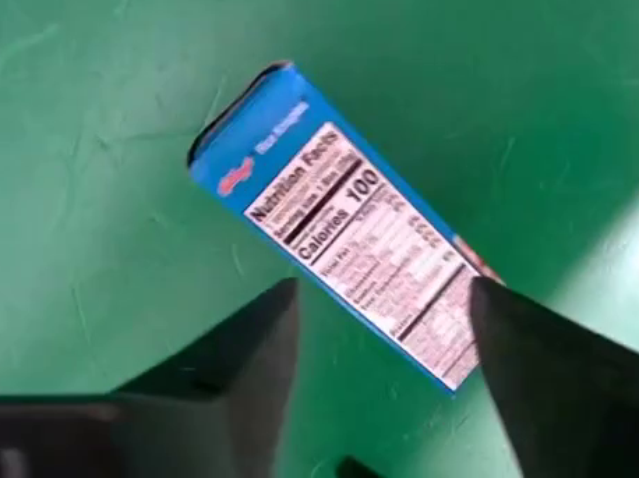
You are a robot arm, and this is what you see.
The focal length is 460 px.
Operator: How far must the end effector move forward until its tips are level with the blue cereal box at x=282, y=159?
Robot: 0.030 m
Operator: left/right distance from the fingertips to the blue cereal box
Robot: Left 0.031 m
Operator: Which way in the onboard image, up or down, gets the tool pointing at the blue cereal box?
Robot: Up
